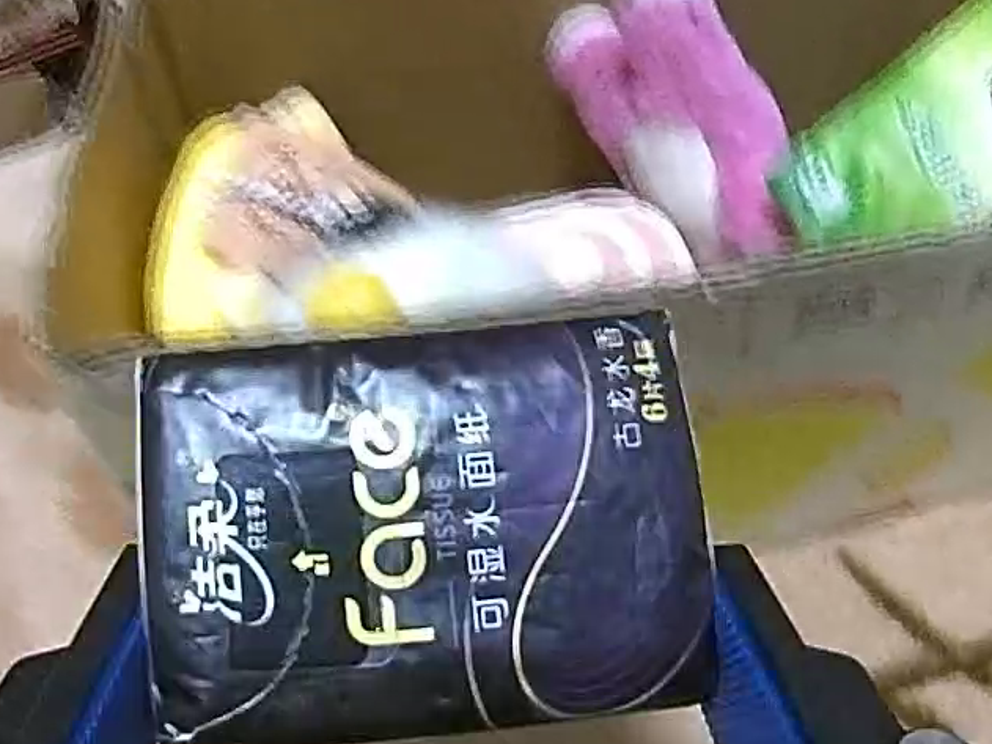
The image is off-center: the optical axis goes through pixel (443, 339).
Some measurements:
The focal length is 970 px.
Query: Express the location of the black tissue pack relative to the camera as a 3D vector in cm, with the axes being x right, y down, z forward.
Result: -0.1, 2.3, 9.7
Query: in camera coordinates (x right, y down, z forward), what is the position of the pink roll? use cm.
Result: 5.9, -5.4, 22.7
